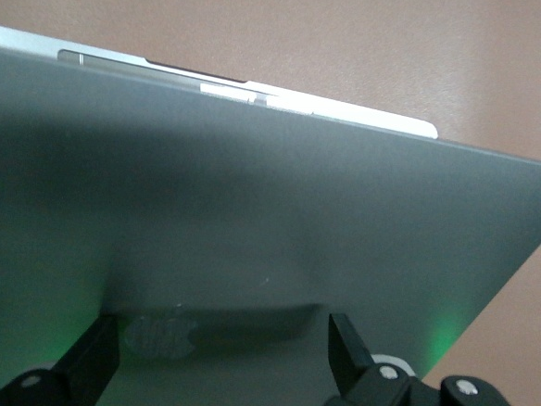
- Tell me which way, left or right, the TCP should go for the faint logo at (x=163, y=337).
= left
